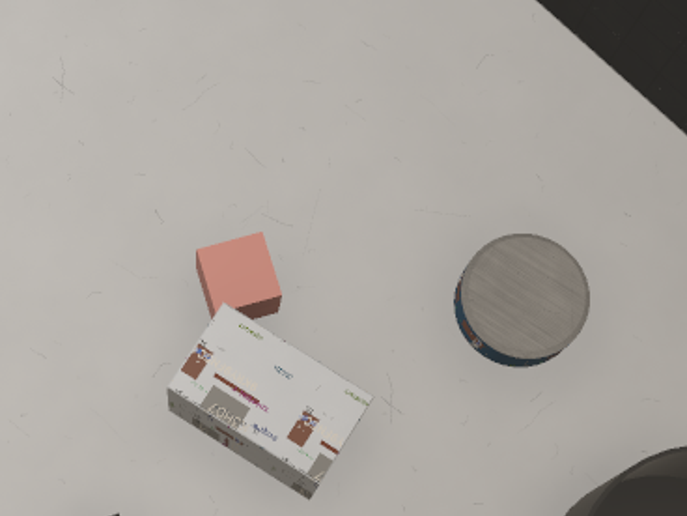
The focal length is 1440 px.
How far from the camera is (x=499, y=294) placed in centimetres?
95.1

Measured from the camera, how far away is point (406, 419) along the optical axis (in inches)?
37.63

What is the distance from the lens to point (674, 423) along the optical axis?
974 mm

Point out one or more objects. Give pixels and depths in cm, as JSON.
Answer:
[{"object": "cube", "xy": [239, 277], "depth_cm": 92.6}, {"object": "can", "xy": [521, 300], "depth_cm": 95.1}]

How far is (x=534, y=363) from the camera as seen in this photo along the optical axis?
0.963m

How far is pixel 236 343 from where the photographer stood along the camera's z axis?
34.62 inches

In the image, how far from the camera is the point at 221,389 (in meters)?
0.870

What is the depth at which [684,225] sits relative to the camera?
1.015m

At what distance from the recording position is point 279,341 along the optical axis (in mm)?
882
